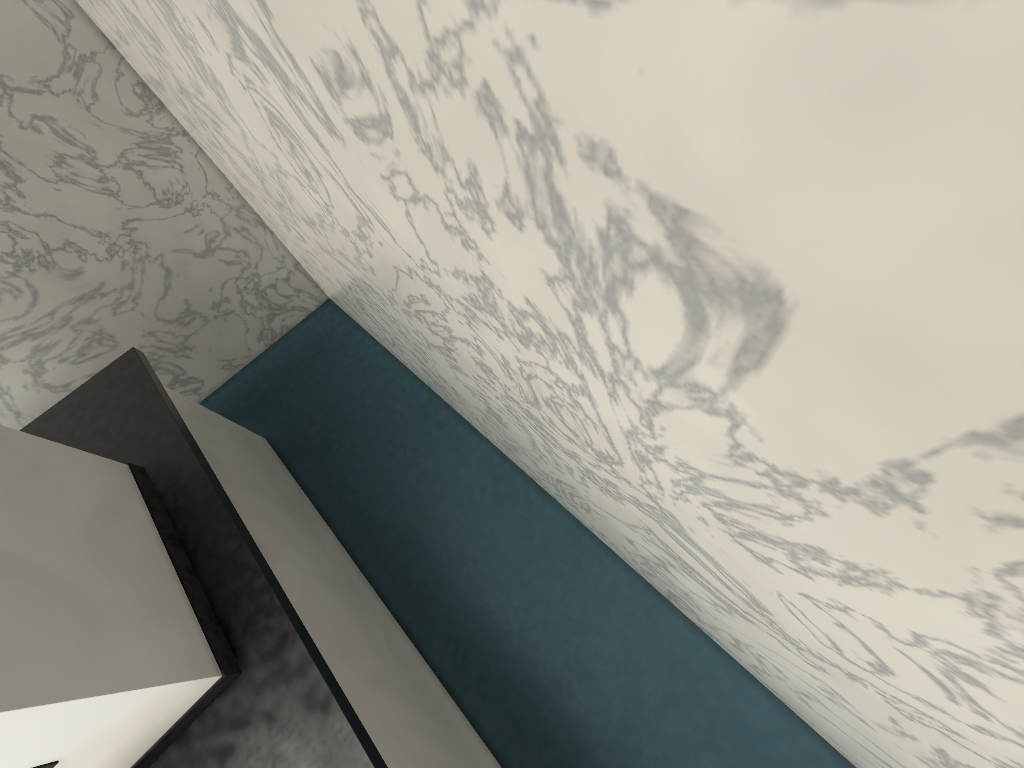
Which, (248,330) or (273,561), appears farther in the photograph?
(248,330)

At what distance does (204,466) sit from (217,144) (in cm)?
124.7

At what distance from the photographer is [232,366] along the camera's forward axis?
110.43 inches

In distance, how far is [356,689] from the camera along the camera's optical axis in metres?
1.257

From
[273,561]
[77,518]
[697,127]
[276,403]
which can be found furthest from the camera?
[276,403]

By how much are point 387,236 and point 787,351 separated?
0.781m

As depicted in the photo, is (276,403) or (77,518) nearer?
(77,518)

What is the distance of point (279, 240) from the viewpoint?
2572 mm

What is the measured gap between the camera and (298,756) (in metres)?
1.000

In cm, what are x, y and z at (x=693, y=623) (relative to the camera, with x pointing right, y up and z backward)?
(75.0, -99.0, -169.9)

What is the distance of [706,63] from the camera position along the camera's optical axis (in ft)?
0.723

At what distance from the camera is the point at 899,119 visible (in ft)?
0.599

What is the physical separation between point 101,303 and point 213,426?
2.956 ft

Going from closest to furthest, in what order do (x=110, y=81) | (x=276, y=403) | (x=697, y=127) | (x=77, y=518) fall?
(x=697, y=127) → (x=77, y=518) → (x=110, y=81) → (x=276, y=403)

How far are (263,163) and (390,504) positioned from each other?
5.302 ft

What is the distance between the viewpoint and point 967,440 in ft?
0.880

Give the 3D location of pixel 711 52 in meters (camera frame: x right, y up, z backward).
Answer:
(0.104, 0.173, -0.215)

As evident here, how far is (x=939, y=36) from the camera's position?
15.8 cm

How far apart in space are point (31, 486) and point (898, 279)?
170.8 cm

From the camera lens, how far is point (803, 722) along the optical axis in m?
1.498

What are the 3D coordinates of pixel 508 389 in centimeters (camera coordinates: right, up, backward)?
(-0.9, -1.4, -108.1)

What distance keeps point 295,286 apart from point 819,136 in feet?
10.242

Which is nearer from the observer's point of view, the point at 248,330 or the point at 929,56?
the point at 929,56
